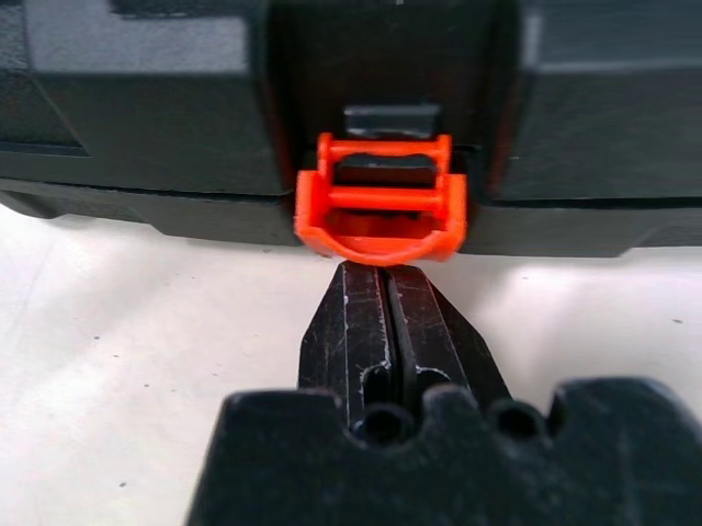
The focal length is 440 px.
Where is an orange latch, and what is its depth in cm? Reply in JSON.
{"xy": [371, 225], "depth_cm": 8.6}
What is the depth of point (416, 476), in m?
0.050
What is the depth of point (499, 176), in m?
0.071
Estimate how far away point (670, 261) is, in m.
0.107
